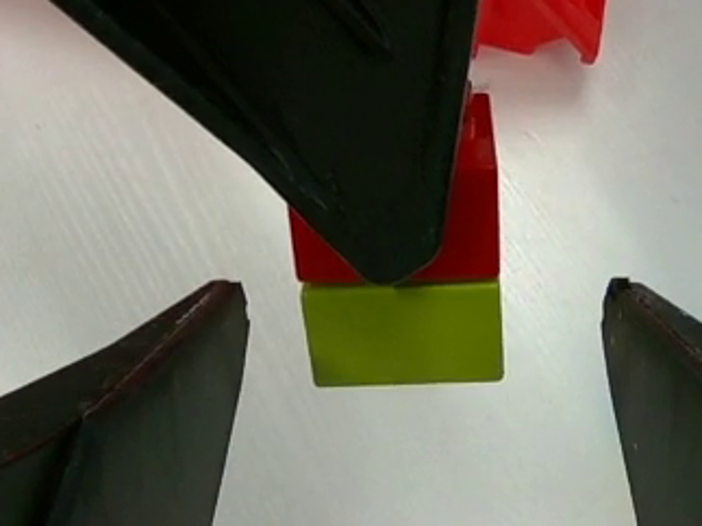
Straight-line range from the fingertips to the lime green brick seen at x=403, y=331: 0.014 metres.
